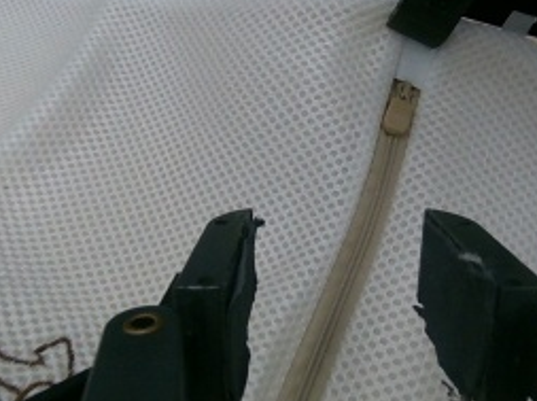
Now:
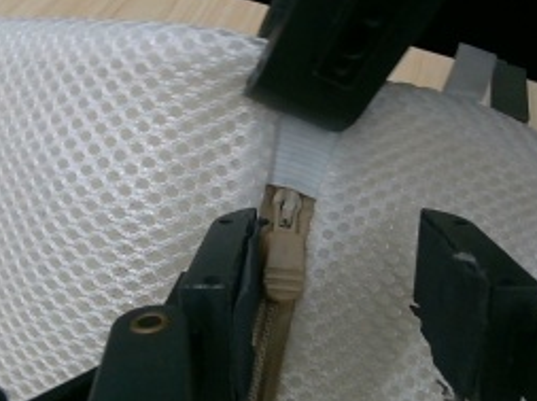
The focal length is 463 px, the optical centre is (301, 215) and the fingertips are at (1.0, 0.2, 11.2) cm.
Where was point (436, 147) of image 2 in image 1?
[493, 59]
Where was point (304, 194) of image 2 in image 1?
[414, 86]
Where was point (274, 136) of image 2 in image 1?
[398, 49]
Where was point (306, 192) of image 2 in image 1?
[416, 84]
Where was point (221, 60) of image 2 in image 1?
[377, 3]
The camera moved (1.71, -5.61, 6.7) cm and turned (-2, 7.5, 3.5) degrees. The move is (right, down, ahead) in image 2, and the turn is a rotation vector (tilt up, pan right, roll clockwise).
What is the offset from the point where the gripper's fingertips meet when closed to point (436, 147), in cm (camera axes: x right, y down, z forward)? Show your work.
Match in image 1: (493, 59)
Lens distortion: small
With the camera's turn undone = (493, 59) rotated by (2, -7.5, -3.5) degrees = (417, 39)
Parallax in y = 39 - 147 = -108 px
Pixels from centre = 39 - 215 = -176 px
Depth = (focal length * move down - pixels from centre * move ahead) / parallax = (463 * (-5.61) - (-176) * 6.7) / (-108) = (-2597.43 - (-1179.2)) / (-108) = -1418.23 / (-108) = 13.1 cm
Right of the camera = (x - centre x) * depth / focal length = (436 - 301) * 13.1 / 463 = 3.8 cm
Down from the camera = (y - centre y) * depth / focal length = (147 - 215) * 13.1 / 463 = -1.9 cm
Offset = (right, down, depth) - fingertips = (3.8, -1.9, 13.1) - (1.0, 0.2, 11.2) = (2.8, -2.1, 1.9) cm
Between the fingers? no
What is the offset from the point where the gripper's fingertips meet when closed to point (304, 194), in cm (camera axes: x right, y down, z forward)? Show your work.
Match in image 1: (414, 86)
Lens distortion: small
With the camera's turn undone = (414, 86) rotated by (2, -7.5, -3.5) degrees = (344, 67)
Parallax in y = 67 - 194 = -127 px
Pixels from centre = 67 - 215 = -148 px
Depth = (focal length * move down - pixels from centre * move ahead) / parallax = (463 * (-5.61) - (-148) * 6.7) / (-127) = (-2597.43 - (-991.6)) / (-127) = -1605.83 / (-127) = 12.6 cm
Right of the camera = (x - centre x) * depth / focal length = (304 - 301) * 12.6 / 463 = 0.1 cm
Down from the camera = (y - centre y) * depth / focal length = (194 - 215) * 12.6 / 463 = -0.6 cm
Offset = (right, down, depth) - fingertips = (0.1, -0.6, 12.6) - (1.0, 0.2, 11.2) = (-0.9, -0.8, 1.4) cm
Between the fingers? no
